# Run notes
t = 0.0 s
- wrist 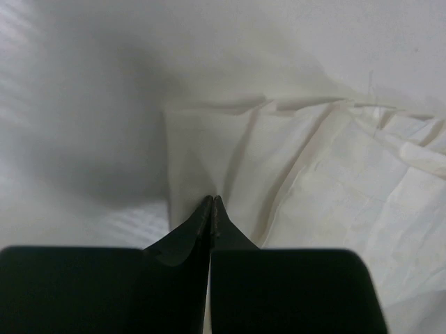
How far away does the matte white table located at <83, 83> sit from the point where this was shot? 4.1 inches
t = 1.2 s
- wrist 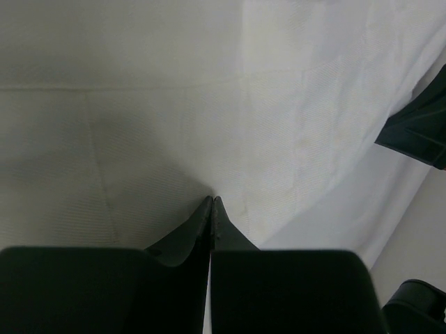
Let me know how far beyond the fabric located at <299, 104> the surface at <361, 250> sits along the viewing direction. 14.5 inches
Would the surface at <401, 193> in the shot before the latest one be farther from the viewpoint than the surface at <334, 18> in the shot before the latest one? yes
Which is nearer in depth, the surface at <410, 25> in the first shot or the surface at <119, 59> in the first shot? the surface at <119, 59> in the first shot
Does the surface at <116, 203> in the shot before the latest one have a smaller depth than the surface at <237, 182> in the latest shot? yes
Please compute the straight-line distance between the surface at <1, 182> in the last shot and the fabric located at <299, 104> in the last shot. 6.0 inches
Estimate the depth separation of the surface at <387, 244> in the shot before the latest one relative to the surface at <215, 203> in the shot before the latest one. 4.6 inches
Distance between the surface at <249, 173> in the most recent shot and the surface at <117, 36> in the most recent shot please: 4.0 inches
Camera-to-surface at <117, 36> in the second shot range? 3.6 inches
